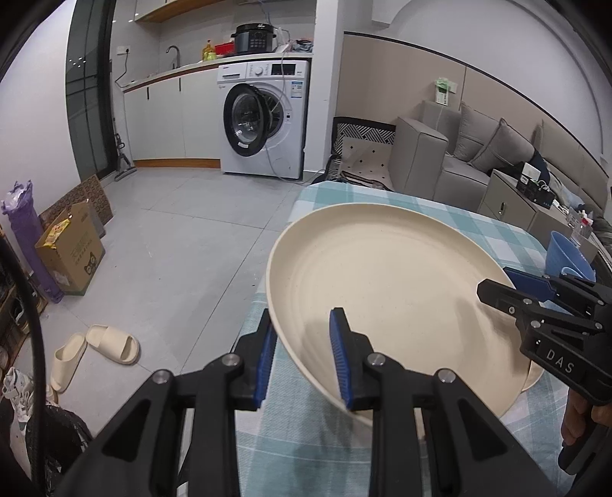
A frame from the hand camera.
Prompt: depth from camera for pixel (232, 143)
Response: 137.9cm

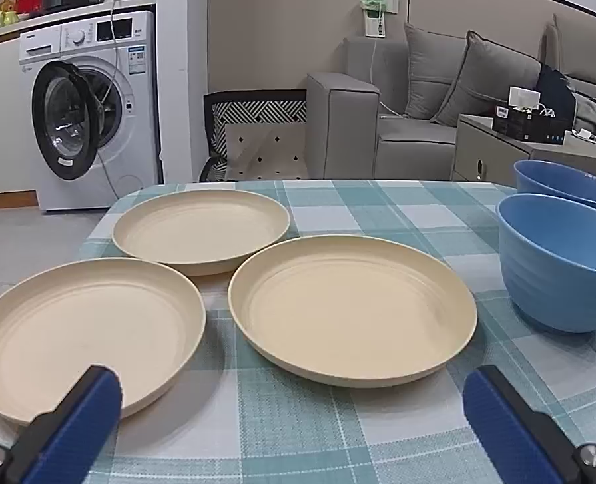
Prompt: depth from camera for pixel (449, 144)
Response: 141.3cm

